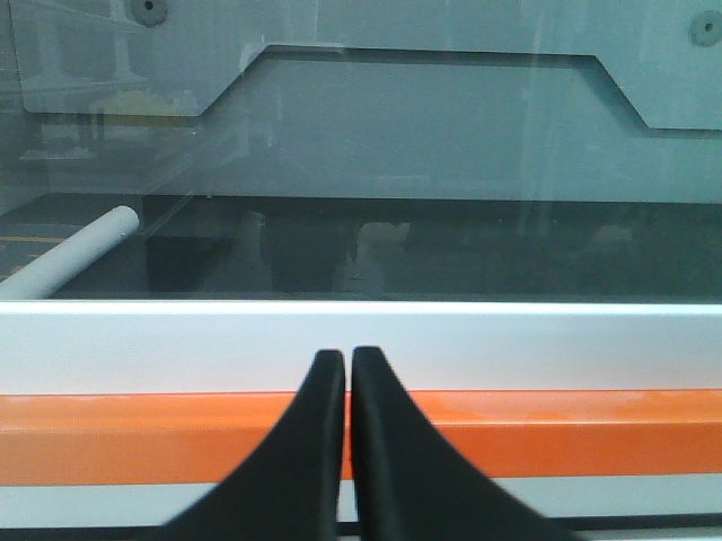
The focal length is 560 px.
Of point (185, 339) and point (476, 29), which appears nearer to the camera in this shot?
point (185, 339)

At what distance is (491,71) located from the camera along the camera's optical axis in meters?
0.879

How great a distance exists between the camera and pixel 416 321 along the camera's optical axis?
0.218 m

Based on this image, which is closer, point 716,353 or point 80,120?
point 716,353

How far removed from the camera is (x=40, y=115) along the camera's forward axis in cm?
85.2

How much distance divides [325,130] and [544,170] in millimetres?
375

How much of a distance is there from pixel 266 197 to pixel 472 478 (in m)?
0.876

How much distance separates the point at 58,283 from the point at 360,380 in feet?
1.664

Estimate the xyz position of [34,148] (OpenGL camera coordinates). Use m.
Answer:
(-0.494, 0.157, -0.882)

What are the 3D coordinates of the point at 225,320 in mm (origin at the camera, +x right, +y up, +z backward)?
(-47, -28, -215)

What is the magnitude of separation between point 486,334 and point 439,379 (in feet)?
0.086

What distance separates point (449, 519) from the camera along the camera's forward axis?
6.2cm

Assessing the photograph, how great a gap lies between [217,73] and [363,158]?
0.264 m

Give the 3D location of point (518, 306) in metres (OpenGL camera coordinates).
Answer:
(0.068, -0.024, -0.223)

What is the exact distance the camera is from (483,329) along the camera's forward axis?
220 millimetres

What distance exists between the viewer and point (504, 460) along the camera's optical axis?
211 mm

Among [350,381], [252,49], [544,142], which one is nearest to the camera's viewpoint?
[350,381]

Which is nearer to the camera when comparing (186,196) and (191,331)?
(191,331)

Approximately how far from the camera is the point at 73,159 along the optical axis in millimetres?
895

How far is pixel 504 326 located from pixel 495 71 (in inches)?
29.46

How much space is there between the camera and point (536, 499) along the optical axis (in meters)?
0.229

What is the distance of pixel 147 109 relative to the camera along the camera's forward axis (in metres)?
0.856

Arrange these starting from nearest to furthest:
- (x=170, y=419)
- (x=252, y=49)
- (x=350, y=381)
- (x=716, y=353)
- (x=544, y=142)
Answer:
(x=350, y=381), (x=170, y=419), (x=716, y=353), (x=252, y=49), (x=544, y=142)
